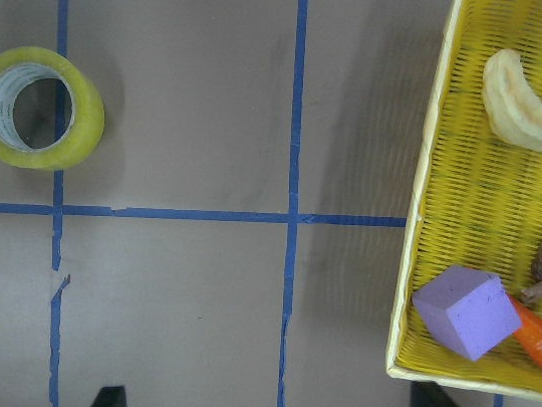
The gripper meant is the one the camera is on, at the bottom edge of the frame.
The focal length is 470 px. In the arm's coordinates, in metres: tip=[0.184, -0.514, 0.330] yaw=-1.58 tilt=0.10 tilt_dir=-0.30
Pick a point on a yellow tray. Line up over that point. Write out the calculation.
Yellow tray: at (455, 220)
Going straight down, the gripper lands at: (236, 279)
Error right in the image ≈ 0.227 m
Error up in the image ≈ 0.057 m
Image right, in the arm's axes = (cos(yaw), sin(yaw)) = (cos(-1.58), sin(-1.58)) = (-0.009, -1.000)
Image up, in the arm's axes = (-sin(yaw), cos(yaw)) = (1.000, -0.009)
Move = error right × image right + error up × image up = 0.227 × (-0.009, -1.000) + 0.057 × (1.000, -0.009) = (0.055, -0.228) m
Target = tip + move = (0.184, -0.514) + (0.055, -0.228) = (0.239, -0.742) m
Distance to move = √(0.055² + (-0.228)²) = 0.235 m
Lined up before the move (within 0.02 m)? 0.235 ≥ 0.02, so no
